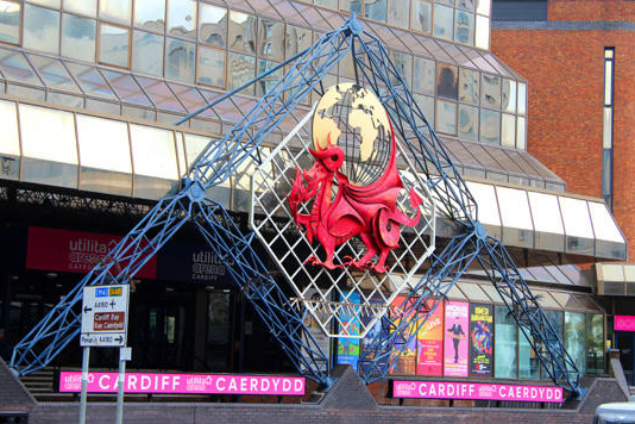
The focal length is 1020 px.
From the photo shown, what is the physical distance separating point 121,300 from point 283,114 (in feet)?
42.4

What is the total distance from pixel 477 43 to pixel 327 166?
15.4m

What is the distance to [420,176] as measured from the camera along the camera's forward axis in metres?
28.8

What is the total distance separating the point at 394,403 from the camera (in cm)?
3198

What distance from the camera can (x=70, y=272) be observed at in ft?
90.3

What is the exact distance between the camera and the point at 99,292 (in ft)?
44.3

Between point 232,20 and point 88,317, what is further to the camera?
point 232,20

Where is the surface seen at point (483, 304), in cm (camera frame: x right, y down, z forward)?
(624, 347, 3838)

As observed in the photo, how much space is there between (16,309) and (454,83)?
16.9 meters

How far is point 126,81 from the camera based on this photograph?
2796cm

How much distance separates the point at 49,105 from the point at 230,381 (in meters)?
7.35

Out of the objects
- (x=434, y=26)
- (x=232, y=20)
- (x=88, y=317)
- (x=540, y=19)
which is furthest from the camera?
(x=540, y=19)

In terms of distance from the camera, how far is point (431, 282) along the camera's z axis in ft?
92.9

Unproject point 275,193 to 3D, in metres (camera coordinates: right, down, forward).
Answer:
(-1.04, -0.46, 25.26)

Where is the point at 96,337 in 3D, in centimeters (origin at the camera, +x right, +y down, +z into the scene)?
(-288, 164, 1335)

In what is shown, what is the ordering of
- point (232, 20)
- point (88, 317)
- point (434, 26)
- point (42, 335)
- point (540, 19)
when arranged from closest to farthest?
point (88, 317)
point (42, 335)
point (232, 20)
point (434, 26)
point (540, 19)

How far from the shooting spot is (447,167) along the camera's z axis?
31173 mm

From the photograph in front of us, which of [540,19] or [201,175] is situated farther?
[540,19]

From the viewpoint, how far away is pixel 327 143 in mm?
25916

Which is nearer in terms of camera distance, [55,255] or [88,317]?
[88,317]

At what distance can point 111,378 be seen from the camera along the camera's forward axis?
20943 mm

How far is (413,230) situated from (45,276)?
1095cm

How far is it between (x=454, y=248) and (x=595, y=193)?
2808 centimetres
